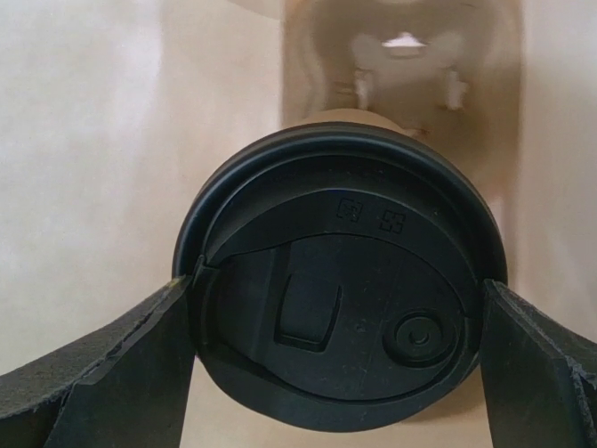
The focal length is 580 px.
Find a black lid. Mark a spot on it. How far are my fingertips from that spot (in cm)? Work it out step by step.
Where the fingertips would meet: at (340, 298), depth ≈ 14.9 cm
Black lid: at (341, 251), depth ≈ 13.4 cm
Ahead = object depth - fingertip depth = 13.4 - 14.9 = -1.5 cm
Right of the fingertips ≈ 0.0 cm
Down from the fingertips ≈ -1.3 cm
Total distance = √(ahead² + right² + down²) = √((-1.5)² + 0.0² + (-1.3)²) = 2.0 cm
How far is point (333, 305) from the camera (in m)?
0.139
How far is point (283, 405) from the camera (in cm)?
14.7
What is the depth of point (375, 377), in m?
0.146
